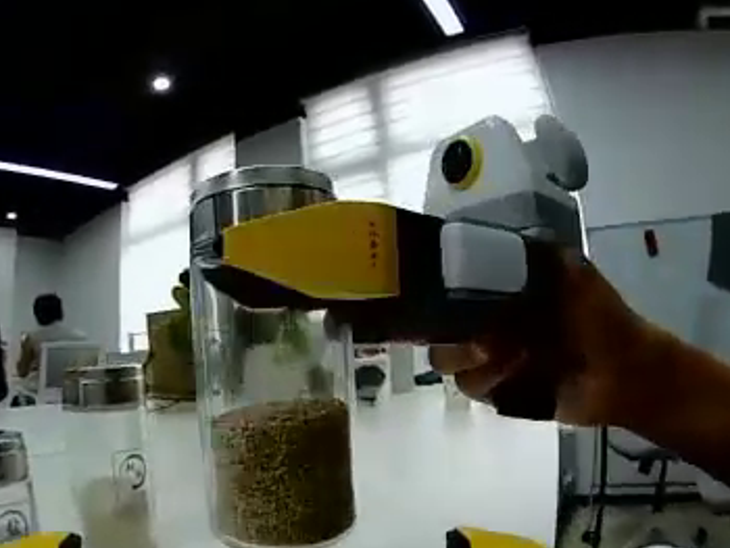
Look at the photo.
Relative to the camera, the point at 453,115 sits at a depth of 260.4cm.
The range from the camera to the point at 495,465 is 41.4cm.
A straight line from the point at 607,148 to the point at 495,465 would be 226.3cm long.
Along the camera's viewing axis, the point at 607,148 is 208.9cm out.
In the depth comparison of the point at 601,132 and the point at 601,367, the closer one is the point at 601,367.
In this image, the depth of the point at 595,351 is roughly 18.8cm.
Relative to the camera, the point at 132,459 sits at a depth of 20.7cm.
